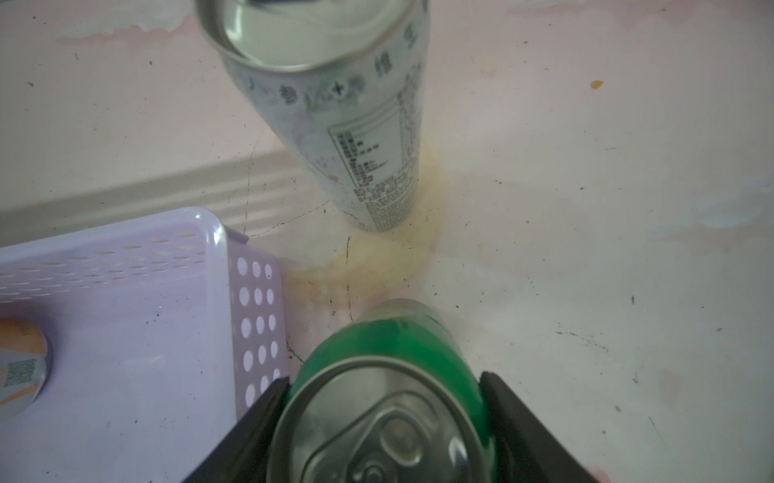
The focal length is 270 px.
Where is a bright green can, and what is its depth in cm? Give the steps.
Position in the image: (385, 418)
Edges: (290, 391), (480, 391)
Span in the image = 480 - 290 = 190 px
True span: about 5.4 cm
Depth = focal length * true span / span in the image = 270 * 5.4 / 190 = 7.7 cm
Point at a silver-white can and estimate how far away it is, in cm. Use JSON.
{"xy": [323, 62], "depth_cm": 5.7}
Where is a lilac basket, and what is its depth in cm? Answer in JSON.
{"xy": [151, 297], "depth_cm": 20.2}
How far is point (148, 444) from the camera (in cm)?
18.2
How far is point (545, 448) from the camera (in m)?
0.062
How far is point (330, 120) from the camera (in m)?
0.069
